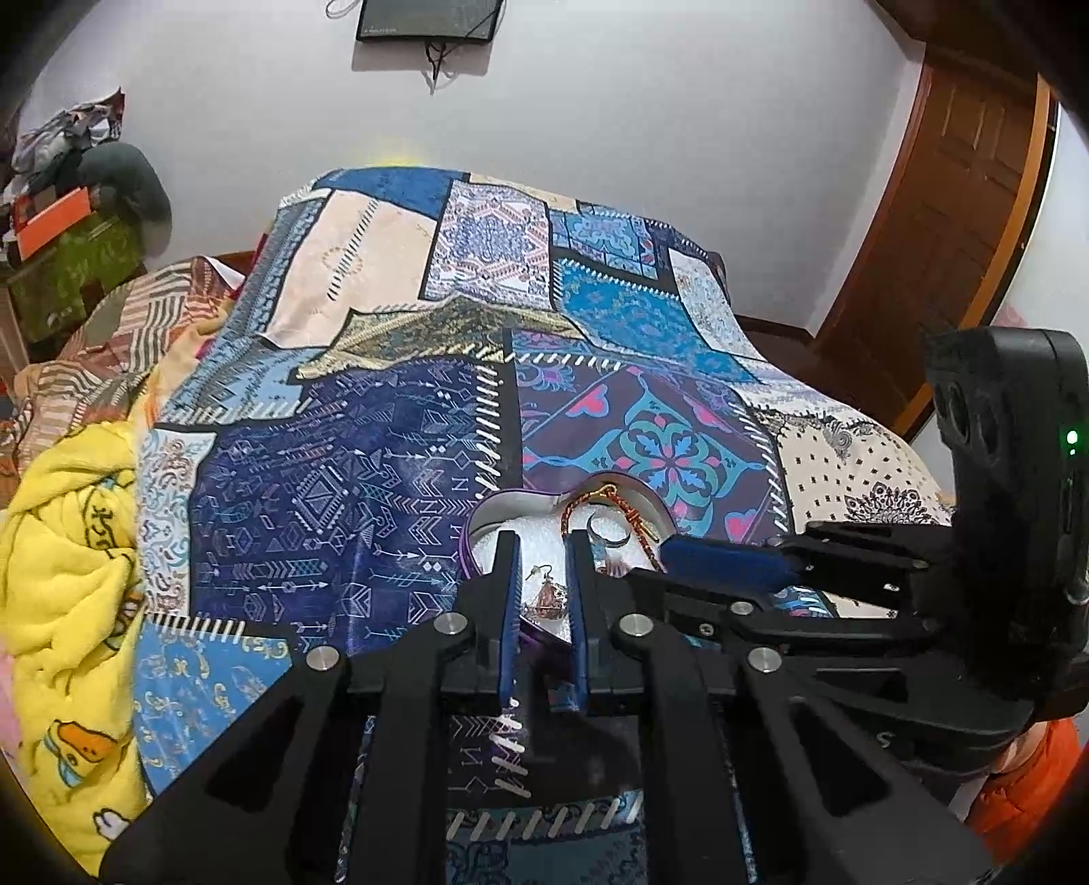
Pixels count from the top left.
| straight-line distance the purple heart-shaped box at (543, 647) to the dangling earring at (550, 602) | 19mm |
